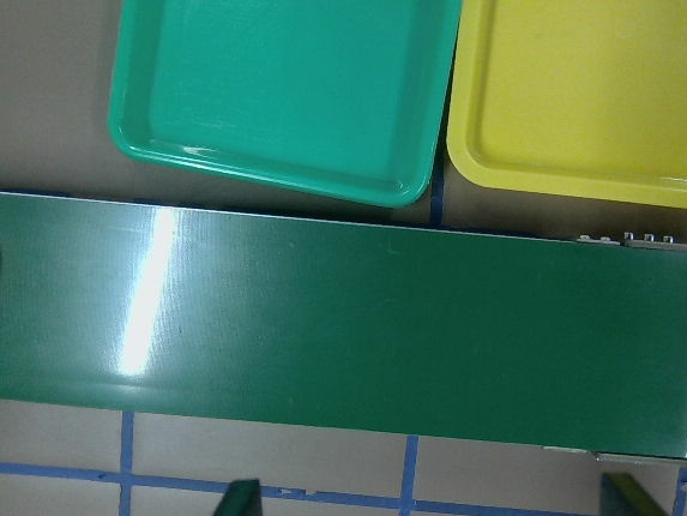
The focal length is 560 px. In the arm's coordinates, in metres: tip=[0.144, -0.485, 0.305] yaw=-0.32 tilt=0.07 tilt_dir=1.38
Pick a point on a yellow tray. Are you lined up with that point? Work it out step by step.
Yellow tray: at (627, 101)
Where the gripper would land: (407, 353)
Error right in the image ~ 0.181 m
Error up in the image ~ 0.188 m
Image right, in the arm's axes = (cos(yaw), sin(yaw)) = (cos(-0.32), sin(-0.32)) = (0.949, -0.315)
Image up, in the arm's axes = (-sin(yaw), cos(yaw)) = (0.315, 0.949)
Move = error right * image right + error up * image up = 0.181 * (0.949, -0.315) + 0.188 * (0.315, 0.949) = (0.231, 0.121) m
Target = tip + move = (0.144, -0.485) + (0.231, 0.121) = (0.375, -0.364) m
Length of the move = sqrt(0.231**2 + 0.121**2) = 0.261 m
Lined up (within 0.02 m)? 0.261 >= 0.02, so no
